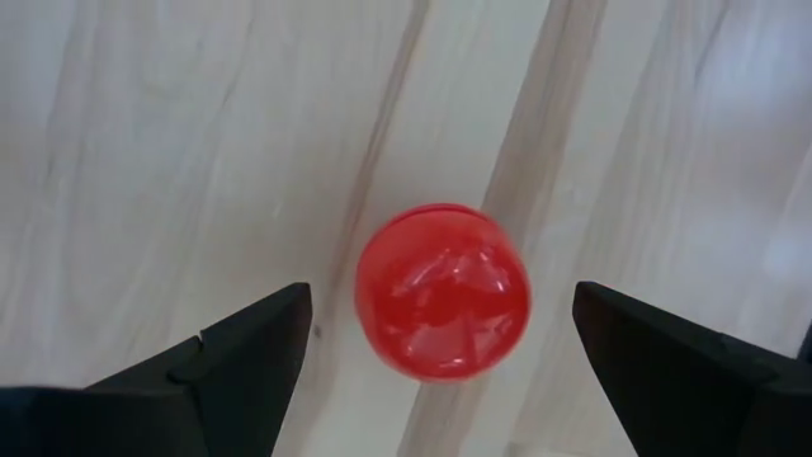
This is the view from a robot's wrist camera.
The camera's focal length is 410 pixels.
Input: Grasp planning: width of the round red toy food (mm)?
Output: 50
Input: How far is the round red toy food from me, looking through this camera (mm)?
Output: 113
